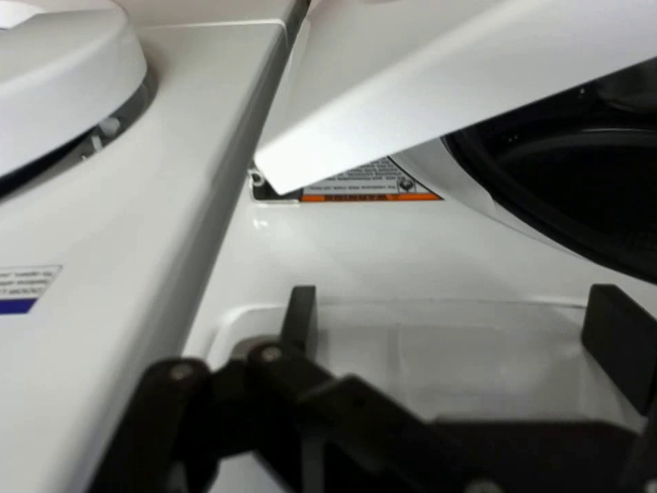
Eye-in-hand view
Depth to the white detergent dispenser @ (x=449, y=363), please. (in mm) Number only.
161

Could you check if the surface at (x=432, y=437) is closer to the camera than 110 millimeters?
yes

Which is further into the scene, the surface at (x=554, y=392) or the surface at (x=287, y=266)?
surface at (x=287, y=266)

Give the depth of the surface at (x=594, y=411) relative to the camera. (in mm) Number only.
144

